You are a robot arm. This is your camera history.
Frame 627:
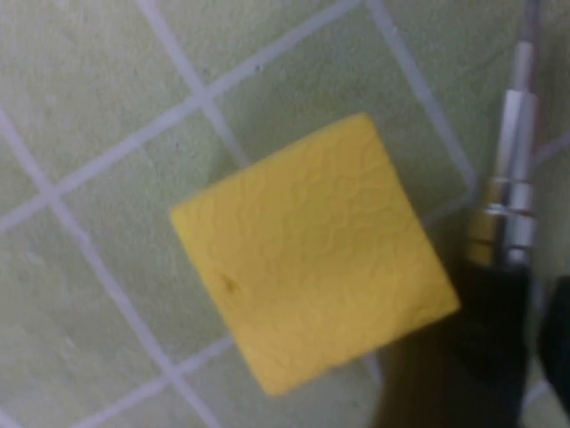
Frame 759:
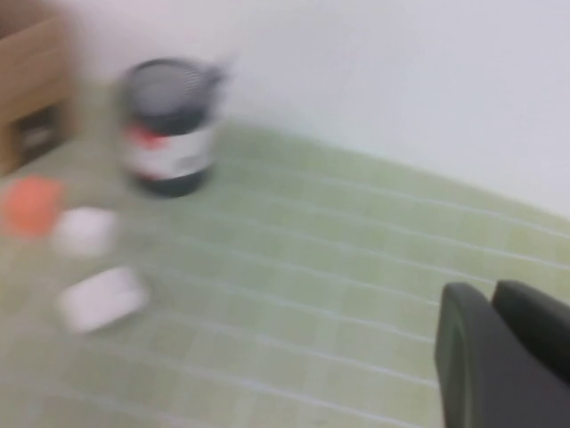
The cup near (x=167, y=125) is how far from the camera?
46.4 centimeters

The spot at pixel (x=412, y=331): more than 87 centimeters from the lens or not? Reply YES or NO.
NO

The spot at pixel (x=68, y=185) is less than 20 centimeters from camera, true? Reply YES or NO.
NO

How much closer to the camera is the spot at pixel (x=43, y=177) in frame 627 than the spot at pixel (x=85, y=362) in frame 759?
29.5 centimeters

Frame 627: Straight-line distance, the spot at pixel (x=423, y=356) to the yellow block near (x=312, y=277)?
2.2 centimeters

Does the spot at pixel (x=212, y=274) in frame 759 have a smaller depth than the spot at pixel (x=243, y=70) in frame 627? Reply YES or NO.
NO

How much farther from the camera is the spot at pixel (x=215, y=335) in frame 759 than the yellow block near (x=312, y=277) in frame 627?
35.9 centimeters

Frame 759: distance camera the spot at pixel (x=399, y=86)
52.7 centimeters

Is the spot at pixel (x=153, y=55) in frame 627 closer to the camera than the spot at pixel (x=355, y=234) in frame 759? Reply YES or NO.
YES

